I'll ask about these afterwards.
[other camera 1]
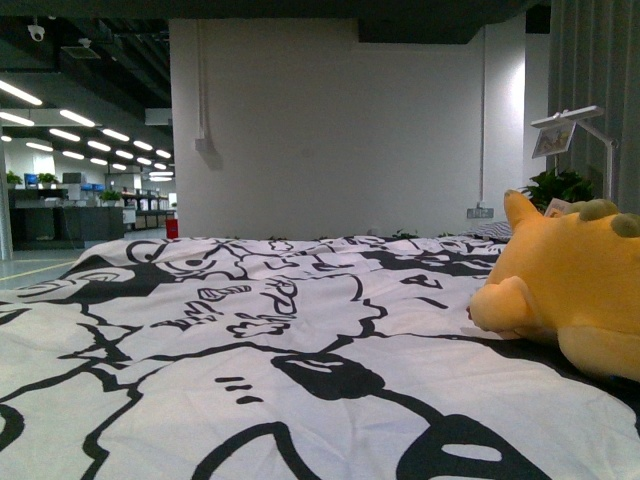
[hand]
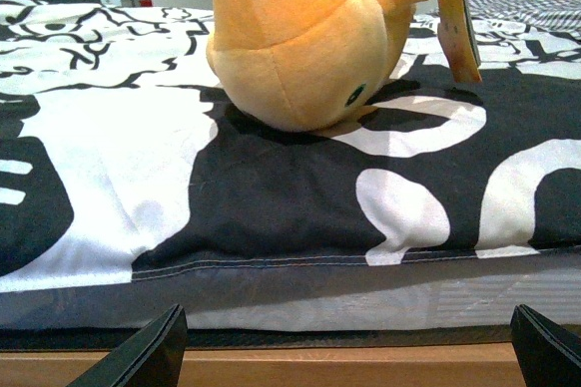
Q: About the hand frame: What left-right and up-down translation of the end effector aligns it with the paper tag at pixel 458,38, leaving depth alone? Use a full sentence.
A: In the plane perpendicular to the gripper's axis, the tool must move to align with the paper tag at pixel 458,38 by 3.8 inches right and 1.9 inches up.
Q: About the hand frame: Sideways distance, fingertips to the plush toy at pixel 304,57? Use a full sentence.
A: In the left-right direction, the plush toy at pixel 304,57 is displaced from the claw by 0.5 inches left.
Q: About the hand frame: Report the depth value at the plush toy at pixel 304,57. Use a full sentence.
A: From the lens, the plush toy at pixel 304,57 is about 7.2 inches away.
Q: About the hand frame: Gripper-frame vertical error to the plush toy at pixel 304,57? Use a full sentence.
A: To line the gripper up with the plush toy at pixel 304,57 in its own frame, it must move 1.9 inches up.
